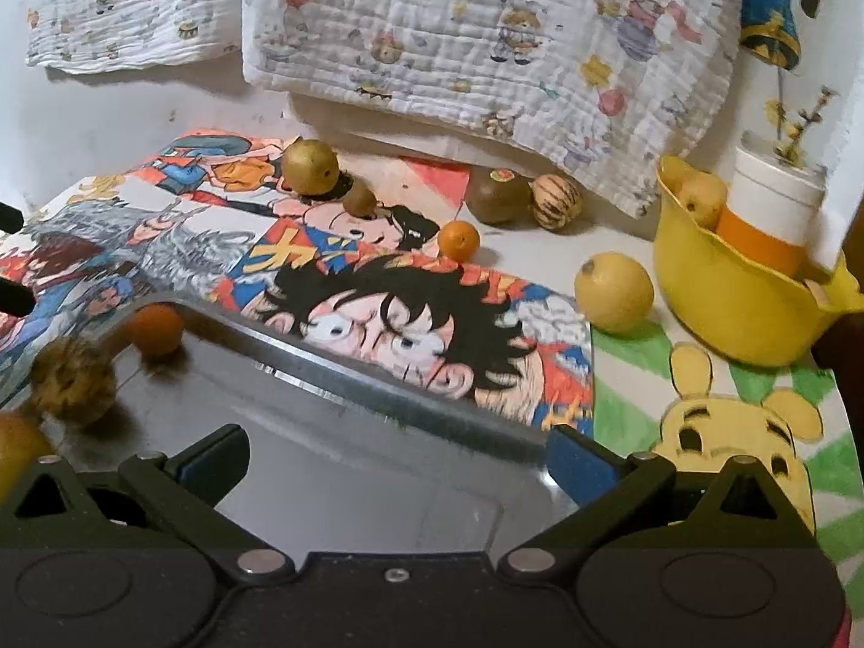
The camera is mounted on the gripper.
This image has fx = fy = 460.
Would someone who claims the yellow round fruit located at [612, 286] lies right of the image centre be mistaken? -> no
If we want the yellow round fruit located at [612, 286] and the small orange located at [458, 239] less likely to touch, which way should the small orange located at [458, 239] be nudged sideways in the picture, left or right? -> left
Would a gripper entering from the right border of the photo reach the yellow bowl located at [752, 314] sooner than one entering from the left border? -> yes
